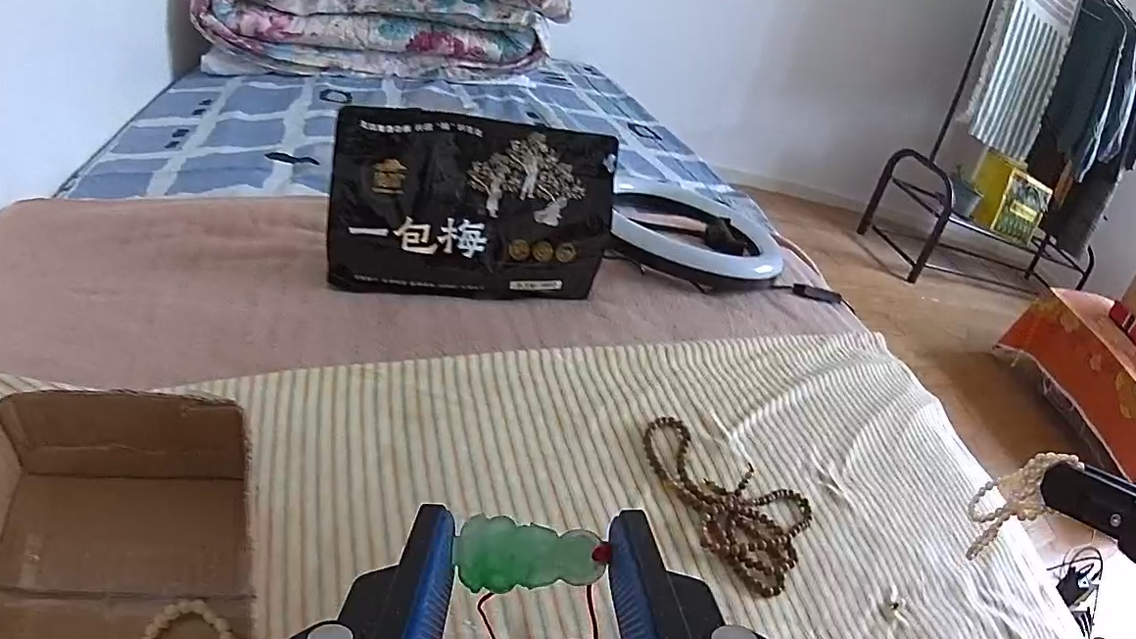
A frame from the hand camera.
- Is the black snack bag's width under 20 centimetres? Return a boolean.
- true
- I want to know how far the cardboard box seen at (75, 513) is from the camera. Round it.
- Looks like 26 centimetres.
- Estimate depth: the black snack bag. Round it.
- About 47 centimetres from the camera.
